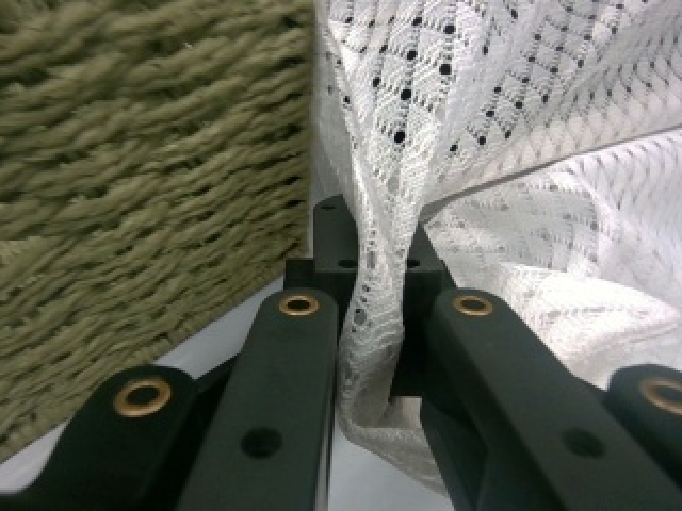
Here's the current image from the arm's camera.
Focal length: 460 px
Hey, which is nearer the camera, the spot at pixel 201,267 or the spot at pixel 26,288? -> spot at pixel 26,288
Tell me how far into the scene the spot at pixel 222,279 sits, measured from the camera. In mm, please. Just the number. -> 150
Is the spot at pixel 50,288 more than 200 millimetres from where the picture was taken? -> no
Under 200 millimetres from the camera, the spot at pixel 152,311? -> yes
Does the gap between the lens and the spot at pixel 207,141 exceed 250 millimetres? -> no
Could you tell me how far apart the spot at pixel 152,311 and the spot at pixel 50,288 really are? In mm, please. Just the number. -> 32
How far does the camera sit from the spot at pixel 28,380? In mm, please. Just the number. -> 118
